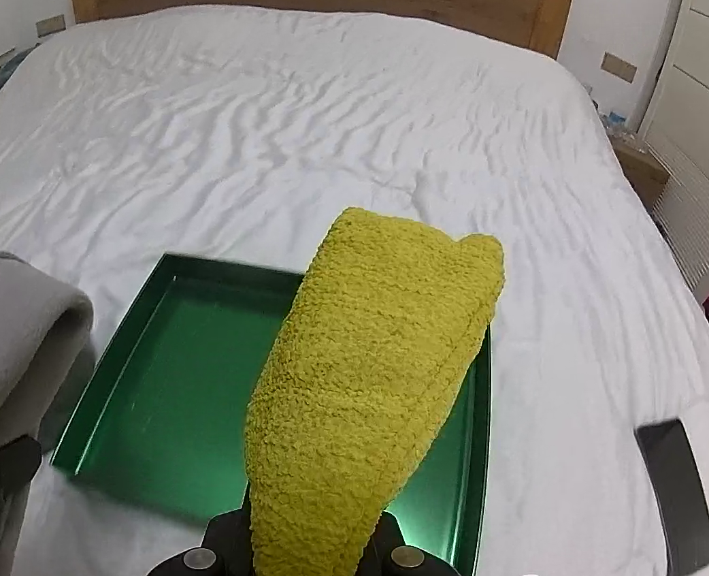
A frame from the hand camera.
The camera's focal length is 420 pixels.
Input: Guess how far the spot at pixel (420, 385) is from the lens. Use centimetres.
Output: 9.1
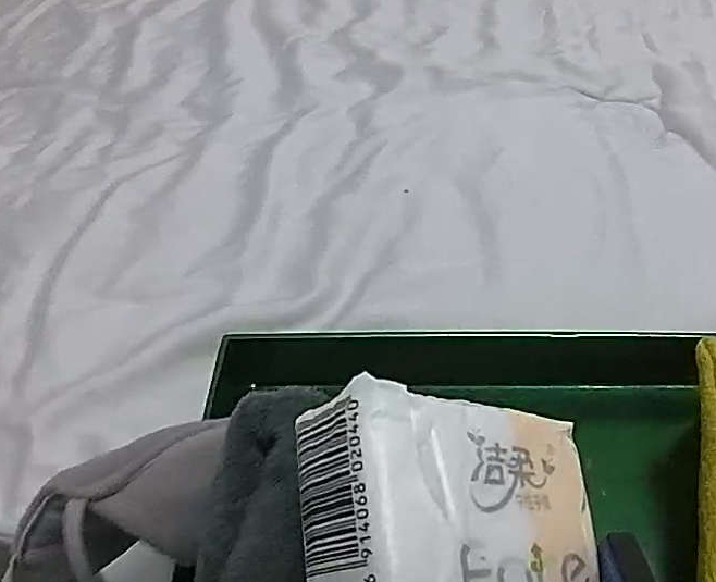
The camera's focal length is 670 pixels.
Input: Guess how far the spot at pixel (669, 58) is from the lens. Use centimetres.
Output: 45.6
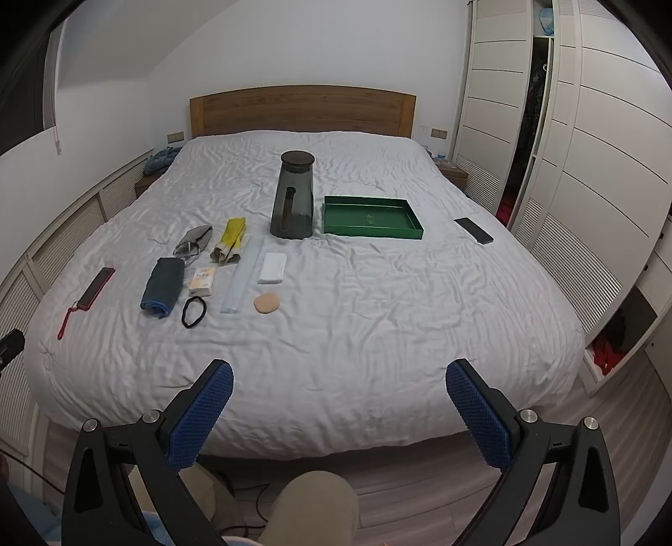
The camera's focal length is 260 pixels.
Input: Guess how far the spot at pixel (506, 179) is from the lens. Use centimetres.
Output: 156.1
